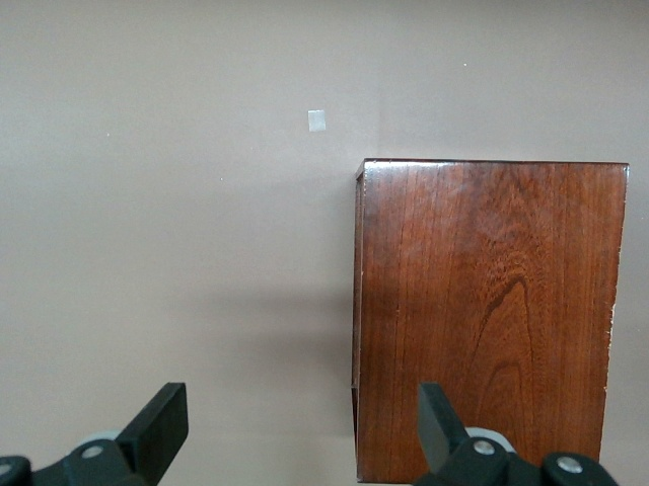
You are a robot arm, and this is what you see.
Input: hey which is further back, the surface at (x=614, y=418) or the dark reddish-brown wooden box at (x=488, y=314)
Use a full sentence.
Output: Looking at the surface at (x=614, y=418) and the dark reddish-brown wooden box at (x=488, y=314), the one further back is the surface at (x=614, y=418).
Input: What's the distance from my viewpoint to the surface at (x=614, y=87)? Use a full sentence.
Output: The camera is separated from the surface at (x=614, y=87) by 56.8 cm.
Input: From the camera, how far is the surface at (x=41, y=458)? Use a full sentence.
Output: The surface at (x=41, y=458) is at a depth of 64.3 cm.
